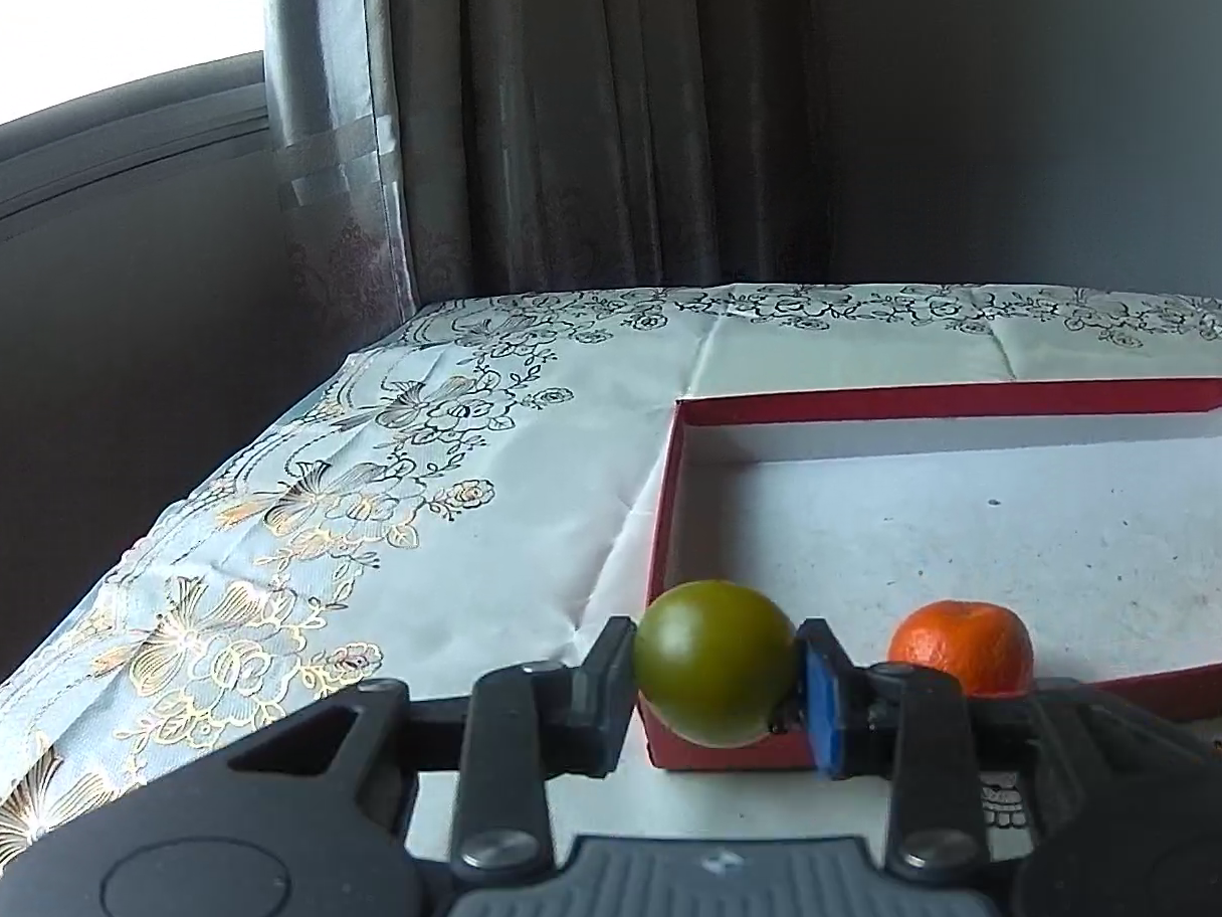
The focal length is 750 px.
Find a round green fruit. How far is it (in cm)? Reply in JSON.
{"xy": [717, 658], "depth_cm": 12.9}
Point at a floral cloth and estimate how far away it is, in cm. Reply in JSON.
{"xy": [453, 512], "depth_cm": 34.2}
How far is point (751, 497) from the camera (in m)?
0.333
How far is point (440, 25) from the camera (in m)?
0.590
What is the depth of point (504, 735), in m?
0.083
